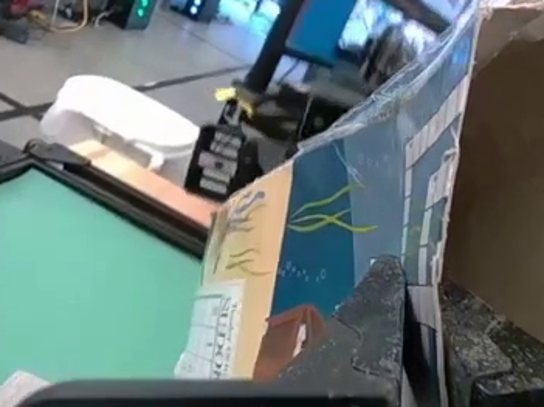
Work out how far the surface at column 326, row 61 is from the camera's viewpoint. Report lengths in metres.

Around 1.03 m.

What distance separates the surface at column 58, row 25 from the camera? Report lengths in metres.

Around 4.07 m.

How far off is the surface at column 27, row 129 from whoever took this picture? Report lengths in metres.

Around 2.75 m.

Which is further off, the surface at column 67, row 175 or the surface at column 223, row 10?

The surface at column 223, row 10.

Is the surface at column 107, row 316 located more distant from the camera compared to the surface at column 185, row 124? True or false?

False.

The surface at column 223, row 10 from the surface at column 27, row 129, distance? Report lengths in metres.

Around 3.23 m.

